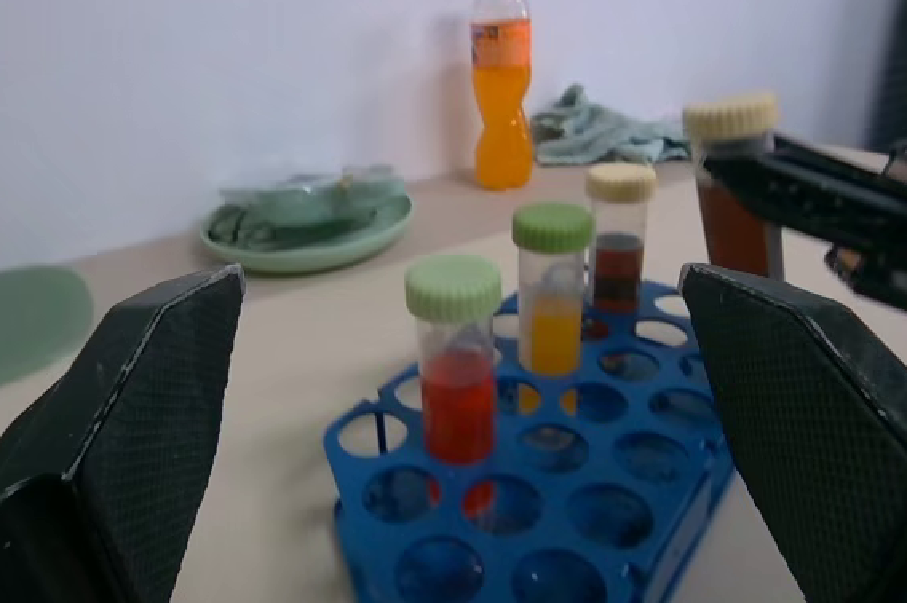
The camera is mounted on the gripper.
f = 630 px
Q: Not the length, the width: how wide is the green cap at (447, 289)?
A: 3.3cm.
